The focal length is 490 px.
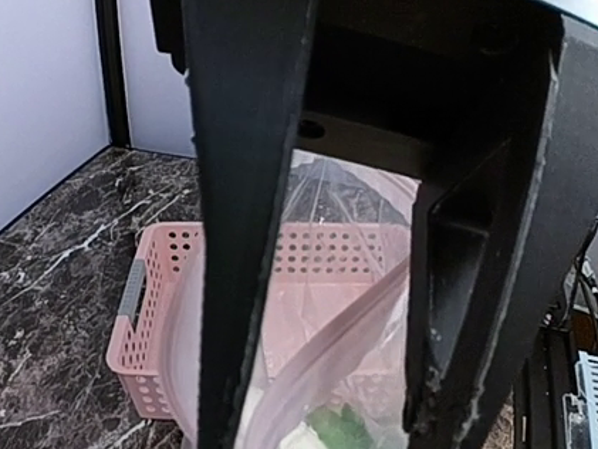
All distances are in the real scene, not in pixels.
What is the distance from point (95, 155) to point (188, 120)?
7.39 inches

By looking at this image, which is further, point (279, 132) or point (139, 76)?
point (139, 76)

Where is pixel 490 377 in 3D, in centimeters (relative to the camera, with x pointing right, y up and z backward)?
(2.9, -2.2, -6.6)

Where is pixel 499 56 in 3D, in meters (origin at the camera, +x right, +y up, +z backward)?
(0.035, 0.029, -0.076)

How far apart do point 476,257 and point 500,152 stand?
1.17 inches

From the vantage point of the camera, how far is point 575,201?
65 mm

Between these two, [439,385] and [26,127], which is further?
[26,127]

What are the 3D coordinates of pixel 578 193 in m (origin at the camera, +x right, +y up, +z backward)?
(0.042, 0.005, -0.065)

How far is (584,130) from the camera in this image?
6.4 cm

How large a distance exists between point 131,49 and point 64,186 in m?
0.297

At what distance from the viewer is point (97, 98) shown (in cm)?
84.2

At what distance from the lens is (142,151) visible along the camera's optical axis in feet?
2.804

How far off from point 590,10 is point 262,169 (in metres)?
0.062

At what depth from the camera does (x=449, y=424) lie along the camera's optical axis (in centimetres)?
7.0

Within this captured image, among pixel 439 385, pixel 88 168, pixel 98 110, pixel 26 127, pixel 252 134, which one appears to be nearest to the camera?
pixel 252 134

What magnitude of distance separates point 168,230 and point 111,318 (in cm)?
11.9

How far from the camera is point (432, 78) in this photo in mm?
100

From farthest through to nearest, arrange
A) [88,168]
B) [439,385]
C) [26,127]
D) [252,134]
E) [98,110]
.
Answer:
[98,110] → [88,168] → [26,127] → [439,385] → [252,134]

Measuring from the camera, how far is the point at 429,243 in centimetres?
10.3

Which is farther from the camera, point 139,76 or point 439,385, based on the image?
point 139,76

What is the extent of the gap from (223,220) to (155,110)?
2.914ft

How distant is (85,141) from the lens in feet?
2.730

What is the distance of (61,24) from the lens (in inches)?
27.82
